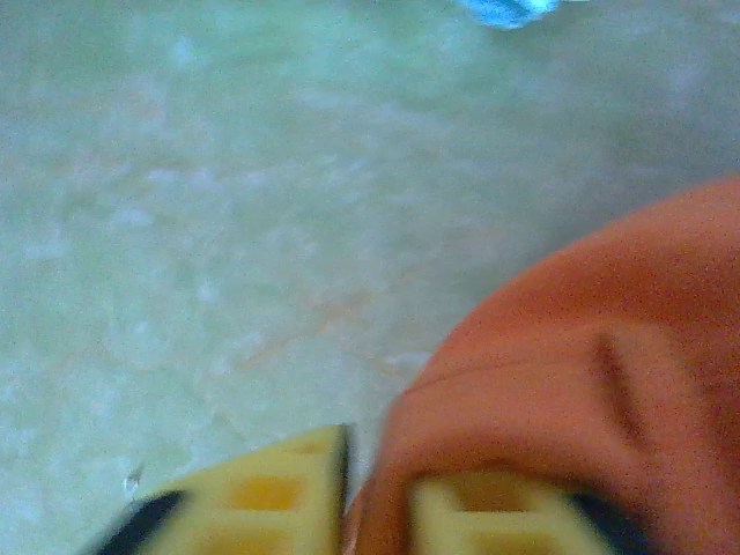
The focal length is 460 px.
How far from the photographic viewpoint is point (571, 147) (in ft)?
0.76

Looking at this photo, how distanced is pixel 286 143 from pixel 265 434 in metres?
0.14

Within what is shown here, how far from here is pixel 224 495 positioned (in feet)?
0.20

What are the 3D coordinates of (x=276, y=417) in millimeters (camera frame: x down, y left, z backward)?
(66, 44, -214)

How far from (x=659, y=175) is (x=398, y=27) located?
157 millimetres

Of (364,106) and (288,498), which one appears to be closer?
(288,498)

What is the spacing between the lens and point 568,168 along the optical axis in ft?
0.76

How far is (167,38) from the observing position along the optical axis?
0.24 m

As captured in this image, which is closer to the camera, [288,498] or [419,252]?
[288,498]

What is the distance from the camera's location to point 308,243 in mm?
226

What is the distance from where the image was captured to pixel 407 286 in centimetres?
22.2

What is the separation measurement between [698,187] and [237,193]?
23.4 cm

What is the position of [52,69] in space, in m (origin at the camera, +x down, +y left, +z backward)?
(-0.111, 0.170, -0.241)

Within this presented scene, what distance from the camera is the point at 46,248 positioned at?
0.745ft

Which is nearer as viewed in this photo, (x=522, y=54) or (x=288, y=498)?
(x=288, y=498)

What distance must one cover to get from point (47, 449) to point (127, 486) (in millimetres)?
43

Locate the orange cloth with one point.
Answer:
[555, 393]

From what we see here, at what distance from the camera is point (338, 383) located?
0.709ft
